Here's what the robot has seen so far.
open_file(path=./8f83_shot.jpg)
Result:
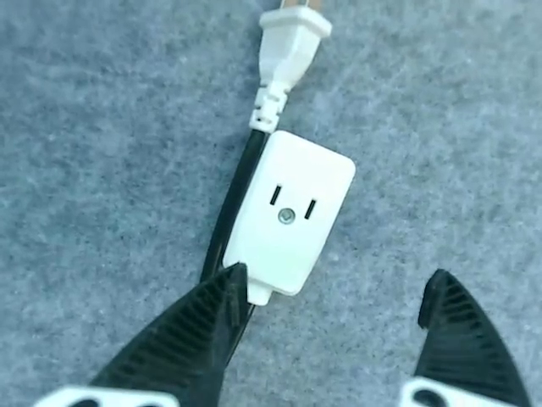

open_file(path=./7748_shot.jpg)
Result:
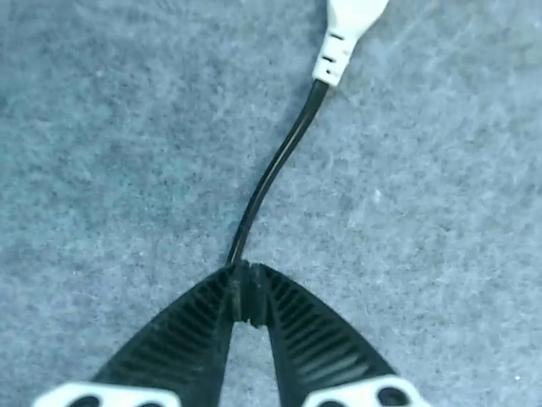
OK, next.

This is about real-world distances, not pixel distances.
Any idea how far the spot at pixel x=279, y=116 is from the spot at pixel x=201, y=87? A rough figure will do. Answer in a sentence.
The direct distance between the spot at pixel x=279, y=116 and the spot at pixel x=201, y=87 works out to 3 cm.
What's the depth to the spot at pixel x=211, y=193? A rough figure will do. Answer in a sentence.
The spot at pixel x=211, y=193 appears at a camera distance of 14 cm.
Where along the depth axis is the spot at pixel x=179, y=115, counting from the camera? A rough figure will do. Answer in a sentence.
Looking through the camera, the spot at pixel x=179, y=115 is about 13 cm away.
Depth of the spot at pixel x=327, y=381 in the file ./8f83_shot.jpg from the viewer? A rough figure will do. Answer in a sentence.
The scene depth at the spot at pixel x=327, y=381 in the file ./8f83_shot.jpg is 15 cm.
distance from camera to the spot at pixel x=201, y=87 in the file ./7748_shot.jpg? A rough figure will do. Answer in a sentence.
The estimated depth of the spot at pixel x=201, y=87 in the file ./7748_shot.jpg from the camera is 13 cm.
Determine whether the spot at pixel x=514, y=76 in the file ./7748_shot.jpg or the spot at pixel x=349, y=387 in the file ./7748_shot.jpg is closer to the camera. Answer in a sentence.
Of the spot at pixel x=514, y=76 in the file ./7748_shot.jpg and the spot at pixel x=349, y=387 in the file ./7748_shot.jpg, the camera is closer to the spot at pixel x=349, y=387 in the file ./7748_shot.jpg.
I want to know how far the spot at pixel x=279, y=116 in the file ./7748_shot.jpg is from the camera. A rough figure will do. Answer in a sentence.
The range from the camera to the spot at pixel x=279, y=116 in the file ./7748_shot.jpg is 13 cm.
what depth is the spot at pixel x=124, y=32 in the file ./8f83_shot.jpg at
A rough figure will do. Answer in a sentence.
The spot at pixel x=124, y=32 in the file ./8f83_shot.jpg sits 13 cm from the camera.
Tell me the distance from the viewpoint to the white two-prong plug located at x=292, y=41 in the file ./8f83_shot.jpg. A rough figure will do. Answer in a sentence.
The depth of the white two-prong plug located at x=292, y=41 in the file ./8f83_shot.jpg is 12 cm.
